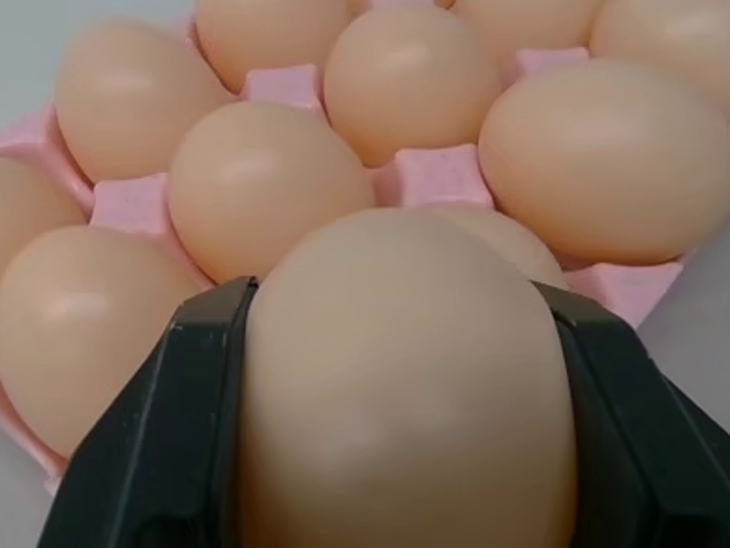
Question: Locate any eggs and estimate the distance from the camera (cm). If something is missing from the image, reply 'skip'.
Answer: <605, 158>, 13.9 cm

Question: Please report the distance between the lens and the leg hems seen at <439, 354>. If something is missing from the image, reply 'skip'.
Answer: skip

